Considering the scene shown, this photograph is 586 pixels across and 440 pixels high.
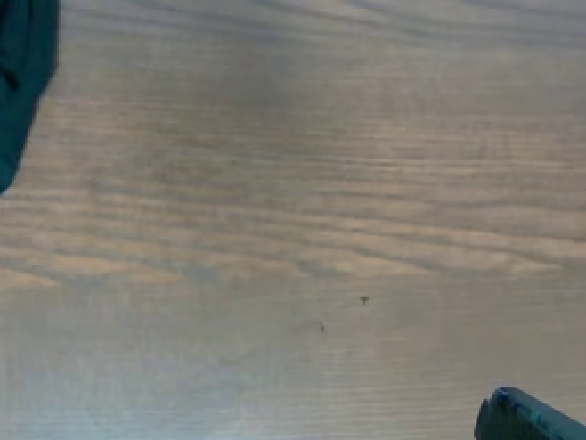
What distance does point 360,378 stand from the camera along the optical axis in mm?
414

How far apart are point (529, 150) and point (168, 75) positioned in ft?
0.975

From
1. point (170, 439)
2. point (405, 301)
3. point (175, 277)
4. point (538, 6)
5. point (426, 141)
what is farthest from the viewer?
point (538, 6)

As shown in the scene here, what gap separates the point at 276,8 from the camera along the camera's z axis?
47.4 centimetres

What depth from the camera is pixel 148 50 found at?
17.35 inches

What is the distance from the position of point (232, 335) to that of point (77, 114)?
0.198 metres

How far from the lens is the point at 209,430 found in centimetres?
38.3

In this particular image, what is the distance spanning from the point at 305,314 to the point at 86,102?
0.739 feet

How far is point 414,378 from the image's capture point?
42.2 centimetres

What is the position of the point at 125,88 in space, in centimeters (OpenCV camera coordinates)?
(-12.8, -10.0, 42.9)

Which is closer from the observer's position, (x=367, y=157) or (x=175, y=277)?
(x=175, y=277)

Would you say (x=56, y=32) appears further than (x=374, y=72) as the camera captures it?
No

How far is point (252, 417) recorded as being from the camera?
0.391 meters

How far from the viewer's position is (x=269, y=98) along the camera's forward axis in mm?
452

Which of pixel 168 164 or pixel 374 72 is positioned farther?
pixel 374 72

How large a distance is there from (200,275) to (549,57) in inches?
13.93

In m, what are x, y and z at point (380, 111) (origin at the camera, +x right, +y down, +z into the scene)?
(0.068, -0.087, 0.470)

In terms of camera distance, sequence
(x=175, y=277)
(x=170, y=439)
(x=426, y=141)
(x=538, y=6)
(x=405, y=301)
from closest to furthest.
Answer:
(x=170, y=439)
(x=175, y=277)
(x=405, y=301)
(x=426, y=141)
(x=538, y=6)

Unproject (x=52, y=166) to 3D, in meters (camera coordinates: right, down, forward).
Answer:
(-0.174, -0.039, 0.403)

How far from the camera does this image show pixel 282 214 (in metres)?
0.431

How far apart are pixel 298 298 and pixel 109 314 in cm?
13.3

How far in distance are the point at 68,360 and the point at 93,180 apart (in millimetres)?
127

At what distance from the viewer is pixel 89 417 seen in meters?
0.369
